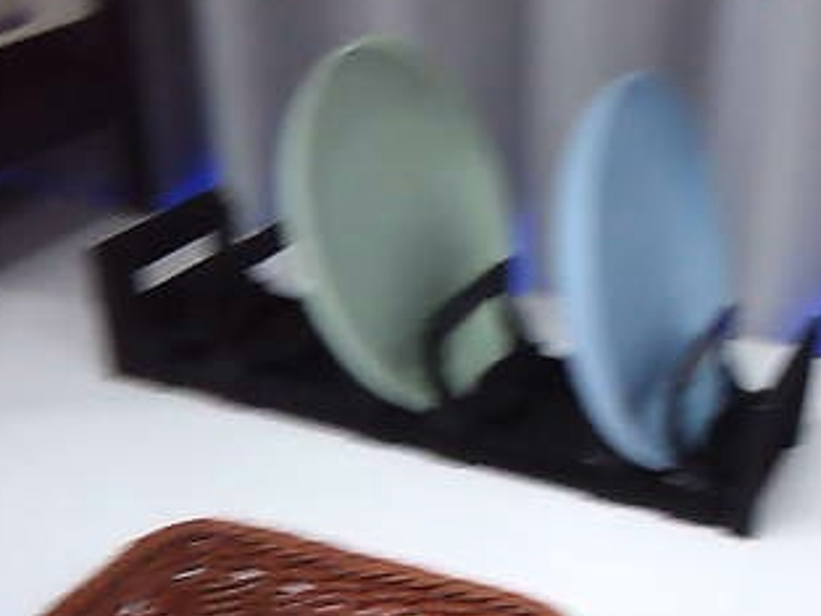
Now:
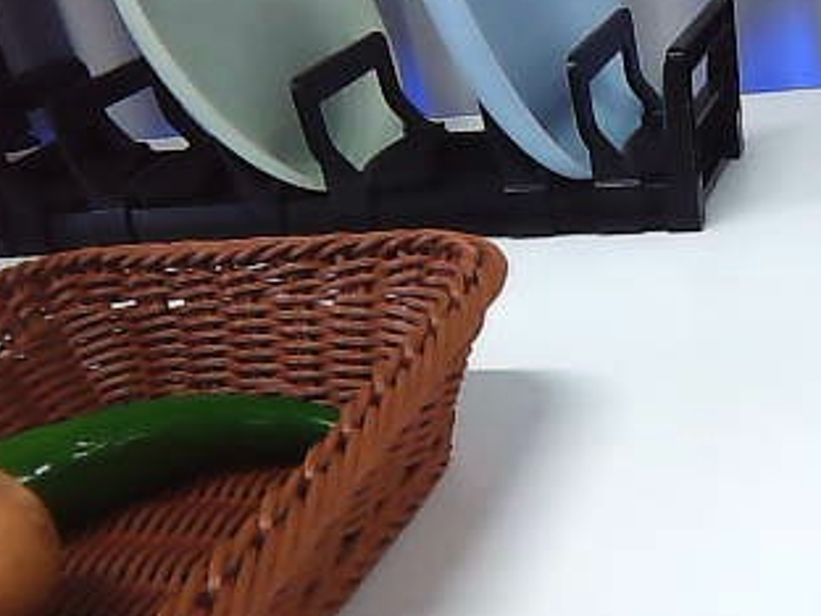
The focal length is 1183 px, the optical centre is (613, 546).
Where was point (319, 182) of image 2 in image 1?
[420, 402]
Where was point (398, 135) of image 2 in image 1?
[495, 357]
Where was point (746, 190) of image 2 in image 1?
[801, 489]
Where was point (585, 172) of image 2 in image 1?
[657, 463]
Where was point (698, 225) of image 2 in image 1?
[749, 533]
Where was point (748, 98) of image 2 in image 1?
[819, 360]
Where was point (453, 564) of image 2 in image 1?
out of view
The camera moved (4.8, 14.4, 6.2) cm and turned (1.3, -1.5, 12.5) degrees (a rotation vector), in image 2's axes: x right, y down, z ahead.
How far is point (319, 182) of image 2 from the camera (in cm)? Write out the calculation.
Match in image 1: (420, 402)
Lens distortion: small
Corrected for the turn = (420, 402) rotated by (-1.3, 1.5, -12.5) degrees = (428, 471)
Disparity in y = 471 - 182 = 289 px
Pixels from centre = 471 - 546 = -75 px
Depth = (focal length * move down - pixels from centre * move ahead) / disparity = (1183 * 14.4 - (-75) * 6.2) / 289 = (17035.2 - (-465)) / 289 = 17500.2 / 289 = 60.6 cm
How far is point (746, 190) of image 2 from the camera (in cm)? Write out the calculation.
Match in image 1: (801, 489)
Lens distortion: small
Corrected for the turn = (801, 489) rotated by (-1.3, 1.5, -12.5) degrees = (818, 473)
Disparity in y = 473 - 190 = 283 px
Pixels from centre = 473 - 546 = -73 px
Depth = (focal length * move down - pixels from centre * move ahead) / disparity = (1183 * 14.4 - (-73) * 6.2) / 283 = (17035.2 - (-452.6)) / 283 = 17487.8 / 283 = 61.8 cm
